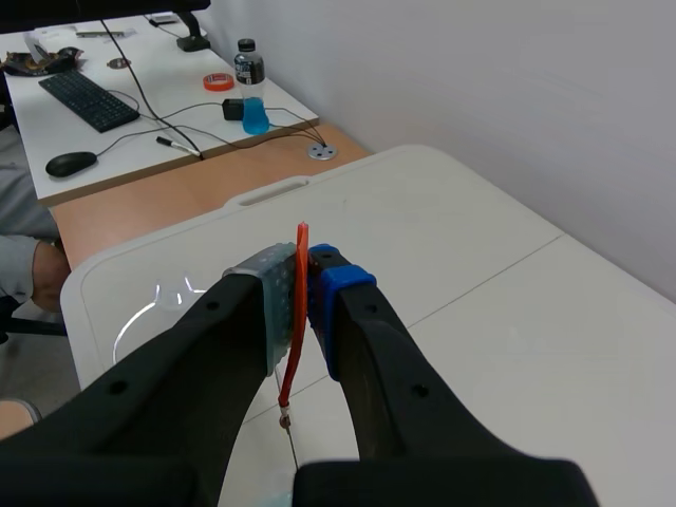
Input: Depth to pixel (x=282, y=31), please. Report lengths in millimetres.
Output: 1129
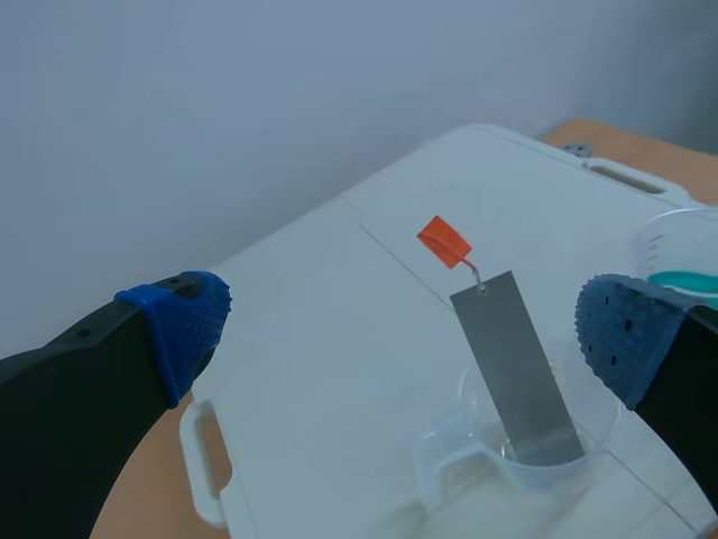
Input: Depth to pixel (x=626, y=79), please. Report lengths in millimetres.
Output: 985
